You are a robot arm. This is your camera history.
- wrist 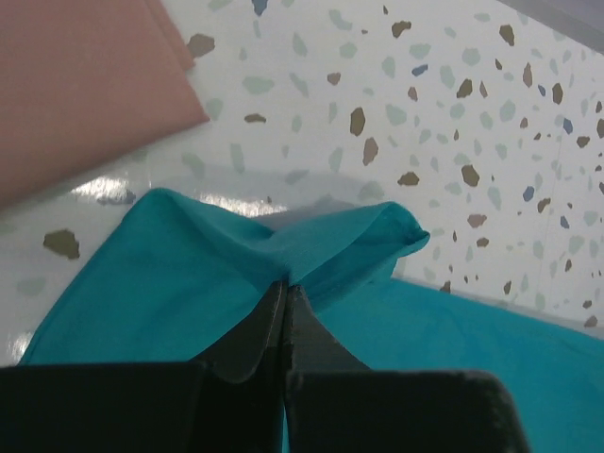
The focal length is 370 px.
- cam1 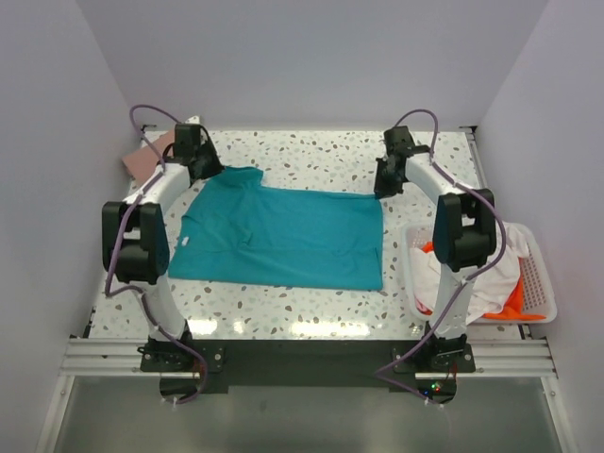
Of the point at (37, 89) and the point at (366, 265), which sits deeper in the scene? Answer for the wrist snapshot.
point at (366, 265)

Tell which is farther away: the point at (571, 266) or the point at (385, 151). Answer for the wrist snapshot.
point at (571, 266)

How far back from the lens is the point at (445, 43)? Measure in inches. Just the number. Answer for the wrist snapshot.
11

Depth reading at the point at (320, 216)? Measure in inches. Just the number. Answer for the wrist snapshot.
10

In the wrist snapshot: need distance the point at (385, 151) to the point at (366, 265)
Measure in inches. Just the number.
3

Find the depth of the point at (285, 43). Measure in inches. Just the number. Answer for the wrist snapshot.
10

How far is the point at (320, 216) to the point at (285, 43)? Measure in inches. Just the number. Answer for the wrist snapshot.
5

